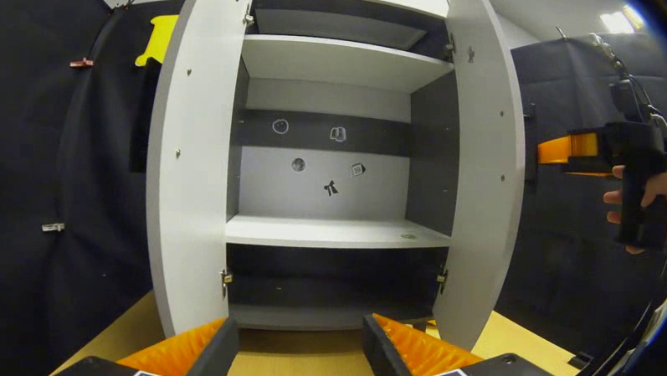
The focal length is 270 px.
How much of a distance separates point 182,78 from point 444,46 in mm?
610

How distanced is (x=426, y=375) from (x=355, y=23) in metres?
0.82

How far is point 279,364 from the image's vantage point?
454 mm

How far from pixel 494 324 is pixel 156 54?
1.63m

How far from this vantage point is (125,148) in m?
0.76

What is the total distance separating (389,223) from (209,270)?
19.91 inches

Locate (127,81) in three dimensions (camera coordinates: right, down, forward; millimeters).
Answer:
(-784, -489, 737)

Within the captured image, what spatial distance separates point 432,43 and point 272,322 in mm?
875

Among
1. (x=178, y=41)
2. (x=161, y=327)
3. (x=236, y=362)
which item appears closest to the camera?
(x=178, y=41)

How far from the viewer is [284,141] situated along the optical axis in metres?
0.75

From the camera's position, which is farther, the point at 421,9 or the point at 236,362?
the point at 421,9

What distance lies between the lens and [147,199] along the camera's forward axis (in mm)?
192

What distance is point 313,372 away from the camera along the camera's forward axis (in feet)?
1.45

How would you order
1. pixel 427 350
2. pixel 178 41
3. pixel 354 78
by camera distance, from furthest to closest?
pixel 354 78
pixel 178 41
pixel 427 350

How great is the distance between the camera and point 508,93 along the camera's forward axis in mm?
371

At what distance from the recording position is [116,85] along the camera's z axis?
715 millimetres

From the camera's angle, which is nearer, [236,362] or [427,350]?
[427,350]

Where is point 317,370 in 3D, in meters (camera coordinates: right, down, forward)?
(-0.019, 0.443, 0.449)

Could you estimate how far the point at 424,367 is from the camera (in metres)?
0.08

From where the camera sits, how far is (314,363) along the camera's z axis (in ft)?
1.55

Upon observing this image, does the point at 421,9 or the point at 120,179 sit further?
the point at 120,179

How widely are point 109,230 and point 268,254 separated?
645 mm

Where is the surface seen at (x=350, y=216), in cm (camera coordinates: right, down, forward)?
(5.1, 9.6, 79.6)
